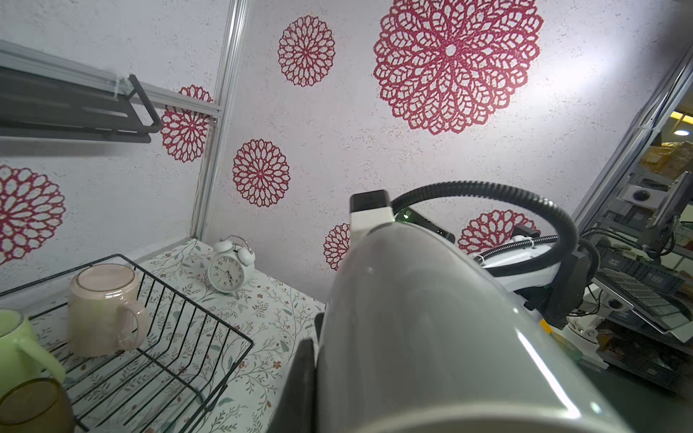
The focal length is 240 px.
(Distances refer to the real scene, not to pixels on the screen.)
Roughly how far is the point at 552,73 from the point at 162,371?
1.021 meters

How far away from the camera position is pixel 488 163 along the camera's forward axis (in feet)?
2.106

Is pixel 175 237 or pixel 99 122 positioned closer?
pixel 99 122

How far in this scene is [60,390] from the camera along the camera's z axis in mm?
284

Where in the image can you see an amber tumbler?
(33, 405)

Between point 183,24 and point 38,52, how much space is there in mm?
310

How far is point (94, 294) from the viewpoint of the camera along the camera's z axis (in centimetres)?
36.9

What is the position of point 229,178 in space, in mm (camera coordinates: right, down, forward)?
(-330, -115, 837)

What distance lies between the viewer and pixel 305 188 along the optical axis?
0.780m

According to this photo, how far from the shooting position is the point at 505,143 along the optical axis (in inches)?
24.56

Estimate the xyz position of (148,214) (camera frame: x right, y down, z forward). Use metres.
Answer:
(-0.500, -0.001, 0.686)

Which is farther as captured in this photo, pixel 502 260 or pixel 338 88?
pixel 338 88

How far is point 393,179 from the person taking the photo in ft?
2.325

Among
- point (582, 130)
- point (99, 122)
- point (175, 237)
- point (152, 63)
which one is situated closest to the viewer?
point (99, 122)

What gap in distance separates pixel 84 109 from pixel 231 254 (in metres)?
0.379

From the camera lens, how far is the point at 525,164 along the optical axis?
623 mm

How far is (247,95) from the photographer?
757 mm

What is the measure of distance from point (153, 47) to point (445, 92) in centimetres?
69.7
